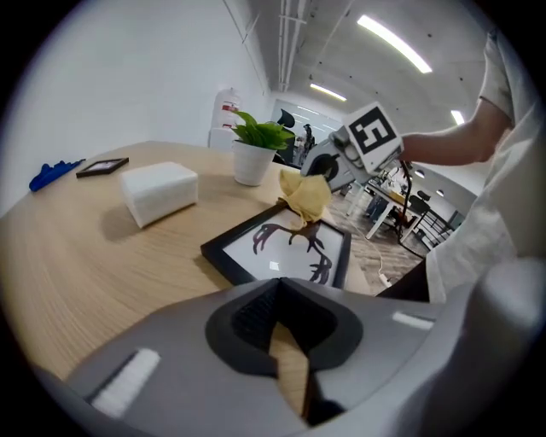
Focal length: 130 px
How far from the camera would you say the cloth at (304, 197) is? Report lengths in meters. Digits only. 0.218
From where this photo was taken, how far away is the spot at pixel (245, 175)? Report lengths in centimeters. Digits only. 29.4
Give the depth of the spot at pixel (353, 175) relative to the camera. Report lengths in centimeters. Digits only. 18.5
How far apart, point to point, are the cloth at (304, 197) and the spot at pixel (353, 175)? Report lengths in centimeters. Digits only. 9.0
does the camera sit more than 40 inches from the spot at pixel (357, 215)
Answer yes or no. yes
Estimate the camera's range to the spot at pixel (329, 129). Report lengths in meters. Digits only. 4.016
